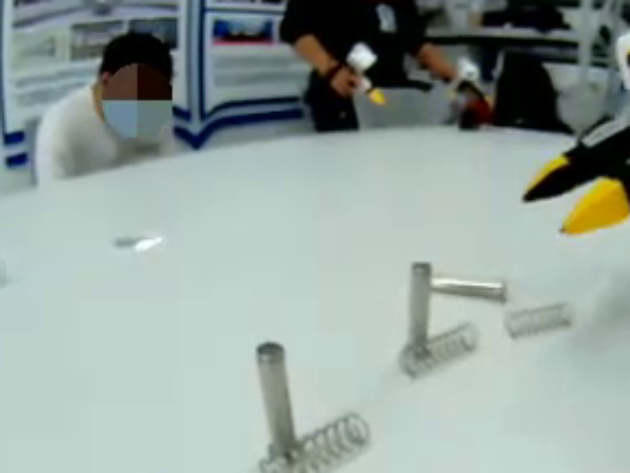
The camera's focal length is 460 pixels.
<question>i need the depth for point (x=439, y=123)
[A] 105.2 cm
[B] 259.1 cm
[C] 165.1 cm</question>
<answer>C</answer>
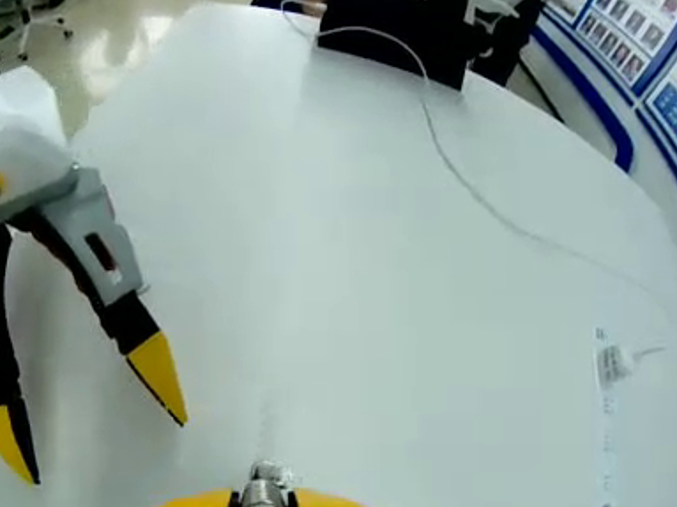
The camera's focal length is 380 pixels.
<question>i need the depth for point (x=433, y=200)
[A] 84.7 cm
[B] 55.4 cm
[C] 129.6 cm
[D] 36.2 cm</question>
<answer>D</answer>
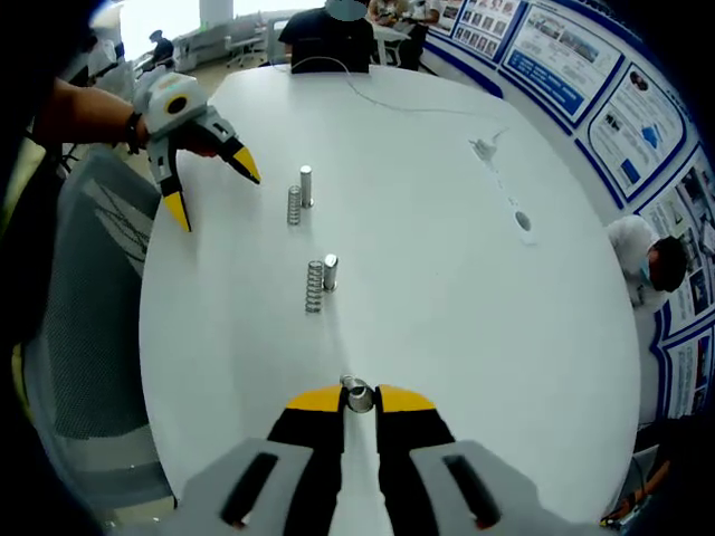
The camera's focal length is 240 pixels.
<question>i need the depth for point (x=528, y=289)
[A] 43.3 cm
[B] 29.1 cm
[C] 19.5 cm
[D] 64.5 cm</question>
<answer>B</answer>
